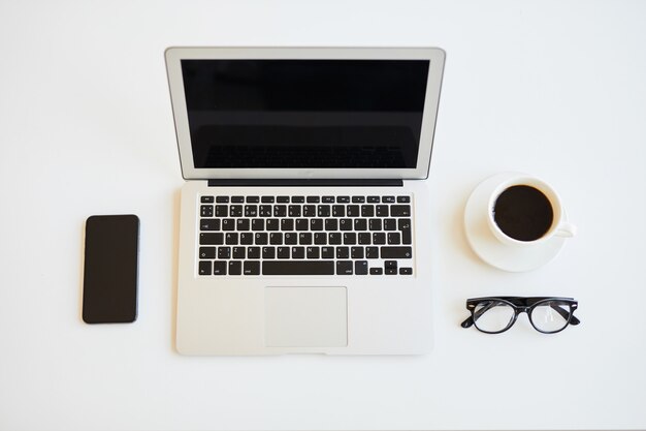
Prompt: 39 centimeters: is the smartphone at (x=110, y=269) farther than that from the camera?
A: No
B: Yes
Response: B: Yes

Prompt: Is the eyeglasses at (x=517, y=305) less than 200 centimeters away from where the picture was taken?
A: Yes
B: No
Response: A: Yes

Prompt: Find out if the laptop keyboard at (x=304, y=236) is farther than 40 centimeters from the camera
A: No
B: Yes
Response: B: Yes

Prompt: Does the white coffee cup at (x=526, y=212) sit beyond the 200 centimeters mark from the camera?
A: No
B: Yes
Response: A: No

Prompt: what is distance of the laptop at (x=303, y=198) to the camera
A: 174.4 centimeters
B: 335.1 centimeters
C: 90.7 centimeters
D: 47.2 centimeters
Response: C: 90.7 centimeters

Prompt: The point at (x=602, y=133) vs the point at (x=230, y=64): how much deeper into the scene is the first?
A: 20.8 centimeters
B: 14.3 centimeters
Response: B: 14.3 centimeters

